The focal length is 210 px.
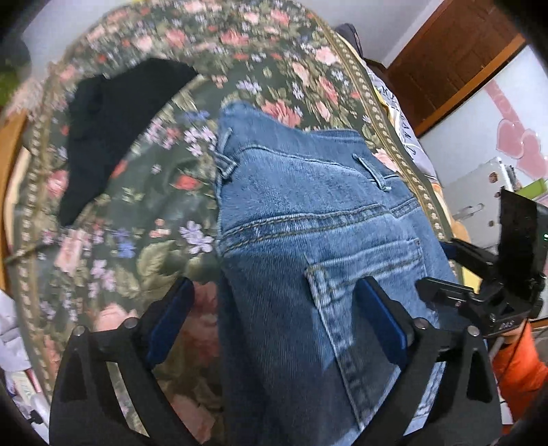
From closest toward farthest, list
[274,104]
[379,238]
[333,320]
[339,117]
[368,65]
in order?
[333,320]
[379,238]
[274,104]
[339,117]
[368,65]

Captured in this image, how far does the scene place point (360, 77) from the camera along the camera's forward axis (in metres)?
0.347

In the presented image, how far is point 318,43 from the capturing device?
343 millimetres

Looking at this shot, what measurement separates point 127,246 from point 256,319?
0.116 m

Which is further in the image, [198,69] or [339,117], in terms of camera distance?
[339,117]

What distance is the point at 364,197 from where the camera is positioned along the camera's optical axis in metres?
0.139

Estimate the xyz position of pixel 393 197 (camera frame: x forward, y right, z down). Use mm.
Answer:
(168, 107, -22)

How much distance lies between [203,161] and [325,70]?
35.5 centimetres

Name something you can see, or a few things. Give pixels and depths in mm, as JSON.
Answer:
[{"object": "floral bedspread", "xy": [154, 212], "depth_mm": 148}, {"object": "black garment", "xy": [113, 123], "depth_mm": 172}]

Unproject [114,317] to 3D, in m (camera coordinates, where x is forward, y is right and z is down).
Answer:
(0.100, -0.108, 0.065)

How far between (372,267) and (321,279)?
0.040m

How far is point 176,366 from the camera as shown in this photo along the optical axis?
0.303 ft

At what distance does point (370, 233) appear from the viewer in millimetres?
121

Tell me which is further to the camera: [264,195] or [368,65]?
[368,65]

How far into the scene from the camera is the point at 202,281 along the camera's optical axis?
0.127m

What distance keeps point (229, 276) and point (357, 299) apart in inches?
2.70

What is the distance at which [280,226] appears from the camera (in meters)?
0.101

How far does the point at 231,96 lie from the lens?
195 mm
